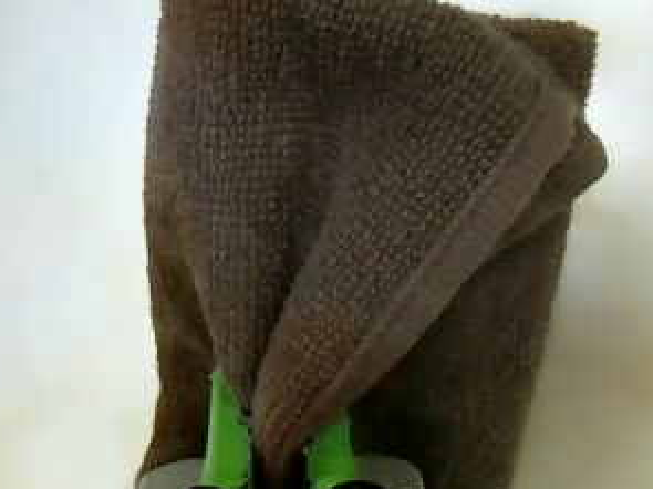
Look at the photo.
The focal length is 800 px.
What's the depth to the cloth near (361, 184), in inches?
4.4 inches
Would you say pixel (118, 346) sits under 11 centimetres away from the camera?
No
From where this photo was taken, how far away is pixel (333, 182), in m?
0.113 metres
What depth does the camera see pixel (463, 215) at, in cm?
11.0 centimetres
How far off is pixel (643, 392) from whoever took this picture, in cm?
16.3 centimetres
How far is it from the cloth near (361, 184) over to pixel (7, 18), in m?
0.104 metres
